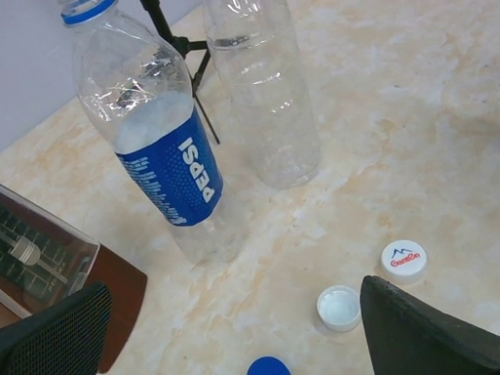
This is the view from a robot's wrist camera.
- Given that the white cap at pixel (403, 256) won't move, must the blue cap at pixel (267, 374) go left or right to reach it?
A. right
B. left
- A
- Looking at the picture, is the blue cap at pixel (267, 374) down or up from the white cap at pixel (403, 256)? Just say which.
A. down
B. up
- A
- if the fingers only open to 2.3 inches, is the white cap at pixel (403, 256) too wide for them?
A. Yes
B. No
- B
